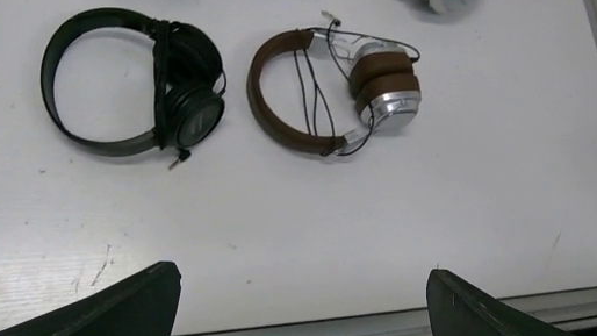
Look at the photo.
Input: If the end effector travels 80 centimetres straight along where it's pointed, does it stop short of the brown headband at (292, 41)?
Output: no
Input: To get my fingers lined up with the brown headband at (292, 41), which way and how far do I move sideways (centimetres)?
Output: 3.0 centimetres left
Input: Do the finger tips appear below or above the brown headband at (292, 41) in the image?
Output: below
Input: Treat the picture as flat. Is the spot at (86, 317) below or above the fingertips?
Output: below
